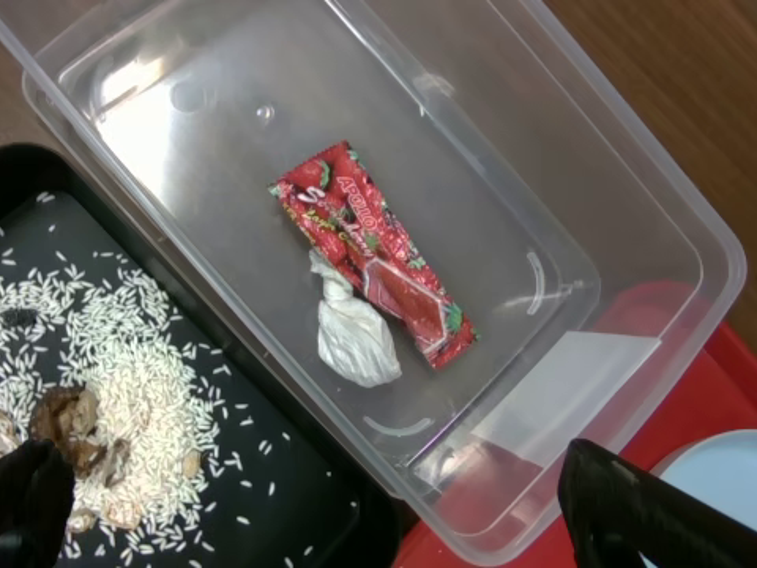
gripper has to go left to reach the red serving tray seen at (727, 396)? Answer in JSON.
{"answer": false}
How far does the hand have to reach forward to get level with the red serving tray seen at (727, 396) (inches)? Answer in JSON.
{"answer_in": 7.6}
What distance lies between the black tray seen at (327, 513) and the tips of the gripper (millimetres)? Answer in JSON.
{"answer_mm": 202}
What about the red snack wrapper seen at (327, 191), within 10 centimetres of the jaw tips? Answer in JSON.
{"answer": false}
